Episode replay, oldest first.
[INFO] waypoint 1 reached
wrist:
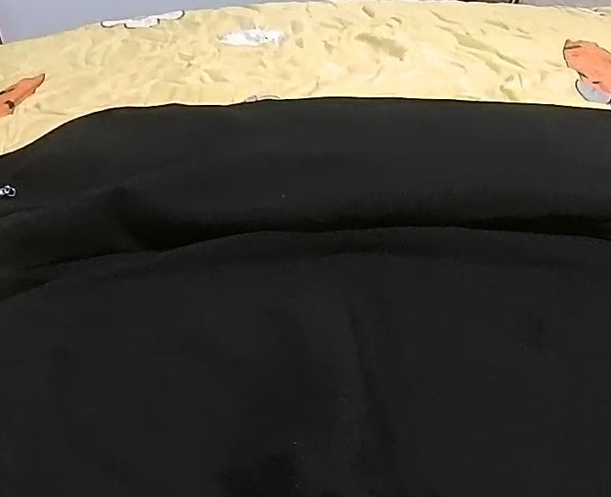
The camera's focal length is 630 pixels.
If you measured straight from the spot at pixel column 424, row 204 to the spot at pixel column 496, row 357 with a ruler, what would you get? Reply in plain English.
I get 0.097 meters.
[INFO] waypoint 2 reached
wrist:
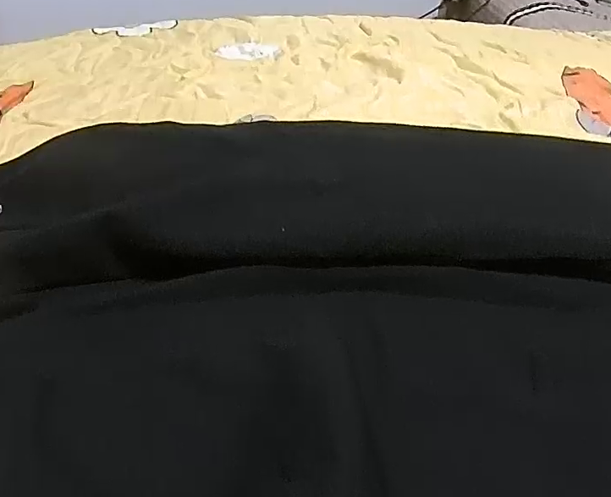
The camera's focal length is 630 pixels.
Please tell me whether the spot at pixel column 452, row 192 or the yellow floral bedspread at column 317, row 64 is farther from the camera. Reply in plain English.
The yellow floral bedspread at column 317, row 64, by depth.
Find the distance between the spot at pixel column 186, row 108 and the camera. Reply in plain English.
Approximately 0.476 meters.
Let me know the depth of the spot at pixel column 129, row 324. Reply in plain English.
Around 0.259 meters.
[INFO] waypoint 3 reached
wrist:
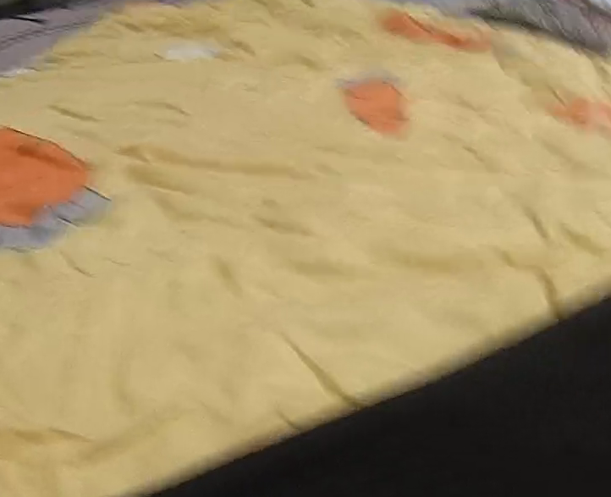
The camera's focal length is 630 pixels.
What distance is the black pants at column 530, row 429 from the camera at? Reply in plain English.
Approximately 0.205 meters.
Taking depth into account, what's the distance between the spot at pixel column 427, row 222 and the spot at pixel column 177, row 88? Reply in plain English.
Roughly 0.271 meters.
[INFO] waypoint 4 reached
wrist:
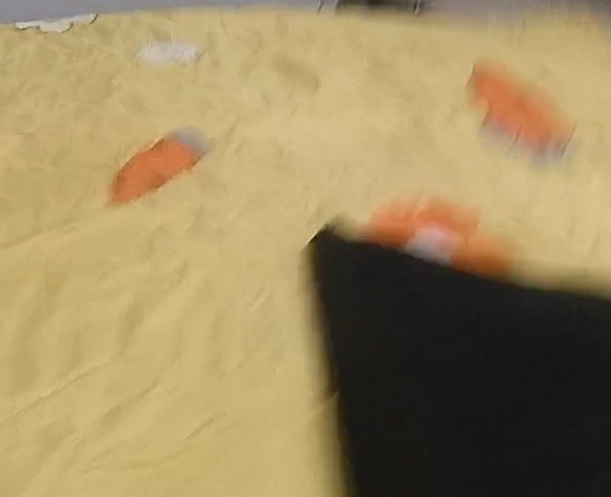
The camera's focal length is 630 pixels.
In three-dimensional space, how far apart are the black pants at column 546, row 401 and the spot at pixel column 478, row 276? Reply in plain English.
approx 0.083 meters
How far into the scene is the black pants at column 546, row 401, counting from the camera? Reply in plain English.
Estimated at 0.274 meters.
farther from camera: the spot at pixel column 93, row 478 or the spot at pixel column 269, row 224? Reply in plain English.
The spot at pixel column 269, row 224 is the farther one.
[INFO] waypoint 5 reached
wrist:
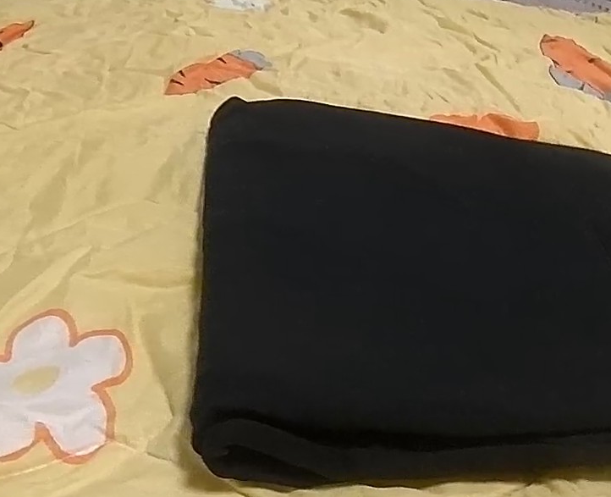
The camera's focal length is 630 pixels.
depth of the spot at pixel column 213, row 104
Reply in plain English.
0.383 meters, roughly.
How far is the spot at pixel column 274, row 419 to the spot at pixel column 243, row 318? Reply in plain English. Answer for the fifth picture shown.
Roughly 0.041 meters in a straight line.
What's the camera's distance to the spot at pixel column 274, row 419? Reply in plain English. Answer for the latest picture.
It's about 0.159 meters away.
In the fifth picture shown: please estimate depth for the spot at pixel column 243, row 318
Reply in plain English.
Roughly 0.191 meters from the viewpoint.
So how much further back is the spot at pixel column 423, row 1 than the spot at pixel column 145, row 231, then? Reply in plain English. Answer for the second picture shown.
The spot at pixel column 423, row 1 is 1.047 meters farther back.
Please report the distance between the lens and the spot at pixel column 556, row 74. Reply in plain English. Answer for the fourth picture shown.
The camera is 0.687 meters from the spot at pixel column 556, row 74.
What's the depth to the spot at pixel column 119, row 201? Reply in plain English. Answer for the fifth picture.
Roughly 0.285 meters.
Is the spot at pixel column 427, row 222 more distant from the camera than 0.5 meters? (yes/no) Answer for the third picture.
No
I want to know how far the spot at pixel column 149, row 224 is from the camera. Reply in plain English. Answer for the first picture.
Approximately 0.298 meters.
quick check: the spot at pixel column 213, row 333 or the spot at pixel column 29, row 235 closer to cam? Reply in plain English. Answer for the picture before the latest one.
The spot at pixel column 213, row 333 is nearer.
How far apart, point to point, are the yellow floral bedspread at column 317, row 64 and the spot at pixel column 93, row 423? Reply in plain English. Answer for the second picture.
I'd say 0.434 meters.
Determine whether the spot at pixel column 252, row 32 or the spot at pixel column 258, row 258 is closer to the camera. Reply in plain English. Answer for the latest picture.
It's the spot at pixel column 258, row 258.
